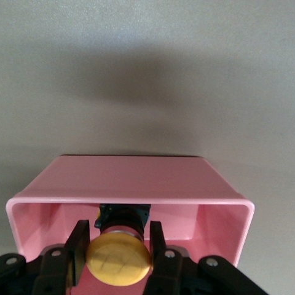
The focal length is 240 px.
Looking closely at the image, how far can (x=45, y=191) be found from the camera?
138mm

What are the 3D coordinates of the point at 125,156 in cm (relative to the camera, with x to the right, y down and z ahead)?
(-1.9, 0.7, 19.9)

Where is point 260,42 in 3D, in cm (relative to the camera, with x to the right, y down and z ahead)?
(8.0, -7.5, 17.2)

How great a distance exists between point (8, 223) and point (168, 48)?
21.2 cm

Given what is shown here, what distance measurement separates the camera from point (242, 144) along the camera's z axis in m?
0.204

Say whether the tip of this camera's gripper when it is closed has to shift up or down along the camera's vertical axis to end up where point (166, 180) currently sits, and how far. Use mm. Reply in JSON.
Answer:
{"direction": "up", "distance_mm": 38}

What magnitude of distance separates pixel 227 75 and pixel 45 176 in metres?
0.150

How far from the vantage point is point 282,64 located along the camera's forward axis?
0.179 meters

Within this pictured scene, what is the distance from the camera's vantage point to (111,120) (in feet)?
0.613

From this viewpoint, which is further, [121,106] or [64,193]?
[121,106]

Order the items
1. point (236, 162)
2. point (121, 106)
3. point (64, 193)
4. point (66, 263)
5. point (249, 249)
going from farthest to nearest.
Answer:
point (249, 249) → point (236, 162) → point (121, 106) → point (64, 193) → point (66, 263)

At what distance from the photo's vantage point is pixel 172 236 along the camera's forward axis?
237mm

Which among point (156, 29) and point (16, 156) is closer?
point (156, 29)

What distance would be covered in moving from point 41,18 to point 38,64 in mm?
30

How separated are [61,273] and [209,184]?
10.2 centimetres

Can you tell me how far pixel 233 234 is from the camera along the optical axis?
0.161 metres

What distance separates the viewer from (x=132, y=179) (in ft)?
0.522

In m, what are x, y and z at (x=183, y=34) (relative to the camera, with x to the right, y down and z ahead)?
(0.025, -0.079, 0.166)

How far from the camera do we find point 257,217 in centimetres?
23.8

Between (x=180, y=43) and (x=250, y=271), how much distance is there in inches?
9.97

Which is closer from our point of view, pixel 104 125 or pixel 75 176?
pixel 75 176

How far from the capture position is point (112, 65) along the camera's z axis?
17.1 centimetres

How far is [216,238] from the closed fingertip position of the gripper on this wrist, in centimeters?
7.8

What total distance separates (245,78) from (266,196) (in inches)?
4.54

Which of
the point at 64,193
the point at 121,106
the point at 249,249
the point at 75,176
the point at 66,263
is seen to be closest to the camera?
the point at 66,263

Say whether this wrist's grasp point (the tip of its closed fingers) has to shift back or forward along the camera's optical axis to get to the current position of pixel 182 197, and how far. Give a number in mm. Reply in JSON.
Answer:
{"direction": "back", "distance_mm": 24}

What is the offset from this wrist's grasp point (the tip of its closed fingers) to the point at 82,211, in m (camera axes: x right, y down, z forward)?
(-0.042, -0.002, 0.054)
